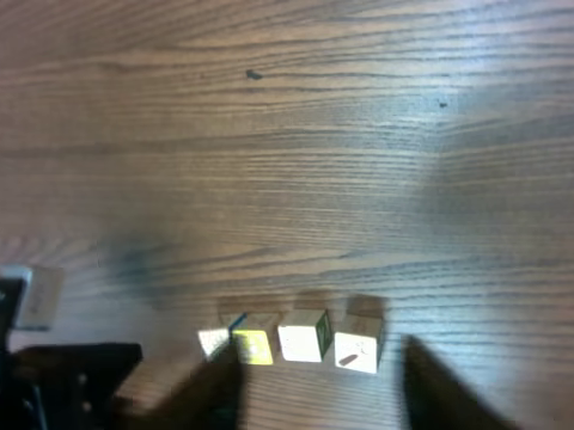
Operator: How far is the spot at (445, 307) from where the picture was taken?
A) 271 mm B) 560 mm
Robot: A
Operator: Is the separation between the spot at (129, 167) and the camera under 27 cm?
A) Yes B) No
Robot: B
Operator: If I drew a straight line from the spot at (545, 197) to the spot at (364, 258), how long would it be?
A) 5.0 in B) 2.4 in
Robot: A
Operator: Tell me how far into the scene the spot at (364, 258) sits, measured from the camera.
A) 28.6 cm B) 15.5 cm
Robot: A
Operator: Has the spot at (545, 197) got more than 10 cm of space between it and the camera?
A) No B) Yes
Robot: B
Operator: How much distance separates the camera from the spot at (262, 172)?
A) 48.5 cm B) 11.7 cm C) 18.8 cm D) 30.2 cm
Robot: D
